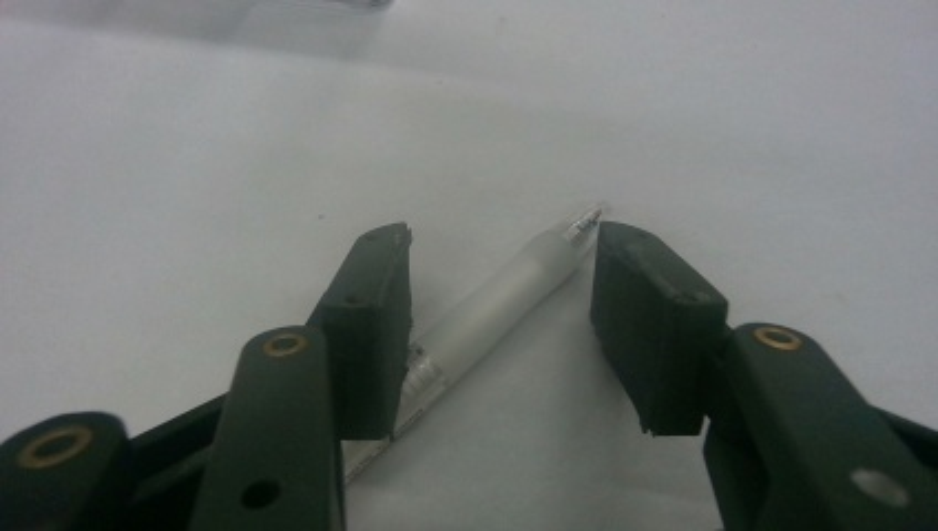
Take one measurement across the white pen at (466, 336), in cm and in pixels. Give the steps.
True span ≈ 1.2 cm
Edges: (446, 315), (484, 355)
Span in pixels = √((484 - 446)² + (355 - 315)²) = 55 px
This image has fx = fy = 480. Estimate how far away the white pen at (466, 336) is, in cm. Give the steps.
Distance from the camera = focal length × true span / span in pixels = 480 × 1.2 / 55 = 10.5 cm
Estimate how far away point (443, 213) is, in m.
0.119
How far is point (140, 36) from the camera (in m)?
0.145
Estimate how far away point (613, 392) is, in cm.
10.0
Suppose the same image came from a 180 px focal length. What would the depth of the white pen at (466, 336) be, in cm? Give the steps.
Distance from the camera = focal length × true span / span in pixels = 180 × 1.2 / 55 = 3.9 cm
